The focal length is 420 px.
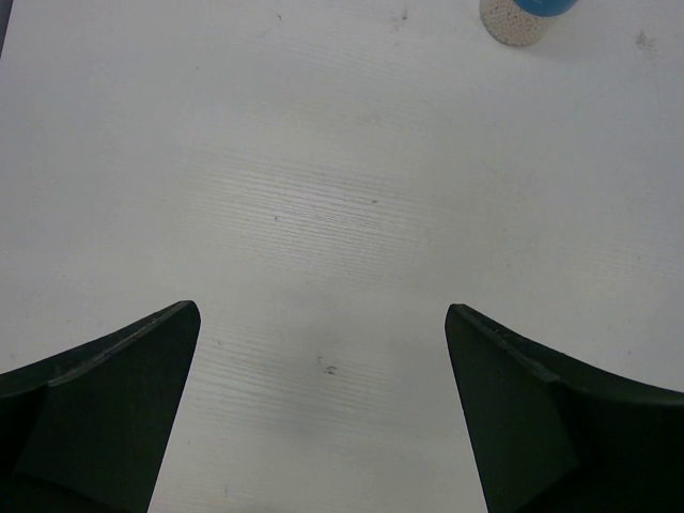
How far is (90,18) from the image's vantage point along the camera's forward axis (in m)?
0.302

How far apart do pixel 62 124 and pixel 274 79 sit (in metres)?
0.157

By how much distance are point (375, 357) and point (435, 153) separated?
0.520ft

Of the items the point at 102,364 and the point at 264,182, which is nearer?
the point at 102,364

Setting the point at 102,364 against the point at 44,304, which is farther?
the point at 44,304

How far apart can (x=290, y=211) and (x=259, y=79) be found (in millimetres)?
100

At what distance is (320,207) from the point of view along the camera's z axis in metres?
0.307

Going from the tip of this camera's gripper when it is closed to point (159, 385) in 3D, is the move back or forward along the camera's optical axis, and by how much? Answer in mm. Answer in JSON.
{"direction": "back", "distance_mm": 31}

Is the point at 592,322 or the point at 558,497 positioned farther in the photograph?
the point at 592,322

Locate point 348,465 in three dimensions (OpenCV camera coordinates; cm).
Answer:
(0.9, 14.7, 30.4)

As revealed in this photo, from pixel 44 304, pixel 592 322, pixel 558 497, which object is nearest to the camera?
pixel 558 497

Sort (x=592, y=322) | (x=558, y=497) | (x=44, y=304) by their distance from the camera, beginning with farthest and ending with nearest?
(x=592, y=322) → (x=44, y=304) → (x=558, y=497)

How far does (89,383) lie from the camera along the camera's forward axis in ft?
0.278

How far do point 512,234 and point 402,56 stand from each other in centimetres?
15.8

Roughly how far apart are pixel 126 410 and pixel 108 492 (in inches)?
0.68

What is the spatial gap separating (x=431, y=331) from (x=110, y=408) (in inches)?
9.78

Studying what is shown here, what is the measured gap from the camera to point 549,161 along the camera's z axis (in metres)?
0.317

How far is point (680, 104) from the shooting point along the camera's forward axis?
12.73 inches

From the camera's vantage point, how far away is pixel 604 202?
0.319 m

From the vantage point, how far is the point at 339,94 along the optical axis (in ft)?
1.017

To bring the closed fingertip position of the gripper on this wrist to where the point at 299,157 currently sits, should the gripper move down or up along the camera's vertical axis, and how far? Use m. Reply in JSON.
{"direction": "up", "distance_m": 0.095}

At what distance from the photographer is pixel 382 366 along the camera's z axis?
0.307 metres

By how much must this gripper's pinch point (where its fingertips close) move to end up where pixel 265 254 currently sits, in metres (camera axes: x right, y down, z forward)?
(-0.047, -0.024, 0.155)

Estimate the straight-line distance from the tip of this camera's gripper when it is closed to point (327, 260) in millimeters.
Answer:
158

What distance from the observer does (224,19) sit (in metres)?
0.307

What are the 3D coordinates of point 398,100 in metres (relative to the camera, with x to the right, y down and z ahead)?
(0.046, -0.122, 0.312)

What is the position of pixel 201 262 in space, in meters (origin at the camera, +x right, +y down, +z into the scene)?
(-0.098, -0.001, 0.302)
